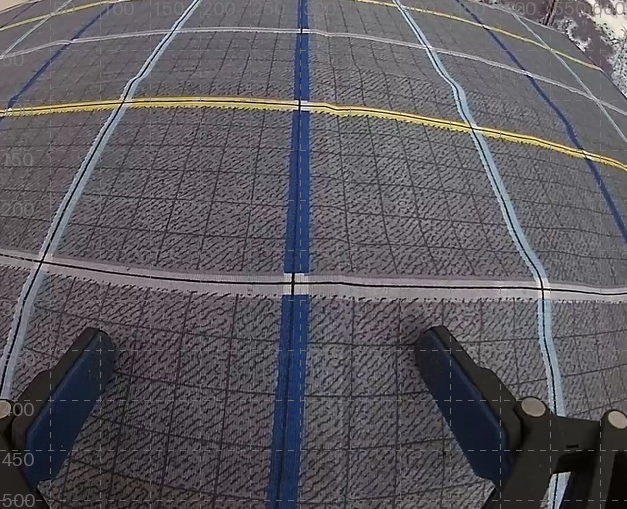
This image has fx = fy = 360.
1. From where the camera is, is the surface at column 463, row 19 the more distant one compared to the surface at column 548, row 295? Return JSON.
{"answer": true}
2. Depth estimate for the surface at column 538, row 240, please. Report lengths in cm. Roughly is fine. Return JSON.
{"answer_cm": 15}
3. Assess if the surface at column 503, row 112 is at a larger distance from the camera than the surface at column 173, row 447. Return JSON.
{"answer": true}
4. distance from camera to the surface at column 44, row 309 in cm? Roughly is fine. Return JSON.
{"answer_cm": 11}
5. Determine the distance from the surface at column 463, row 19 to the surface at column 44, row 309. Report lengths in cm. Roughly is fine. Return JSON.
{"answer_cm": 45}
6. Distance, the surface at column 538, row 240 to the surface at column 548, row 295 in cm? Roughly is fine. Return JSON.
{"answer_cm": 3}
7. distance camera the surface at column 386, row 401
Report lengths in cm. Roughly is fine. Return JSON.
{"answer_cm": 11}
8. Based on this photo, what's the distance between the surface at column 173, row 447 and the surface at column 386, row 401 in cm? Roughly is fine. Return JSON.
{"answer_cm": 7}
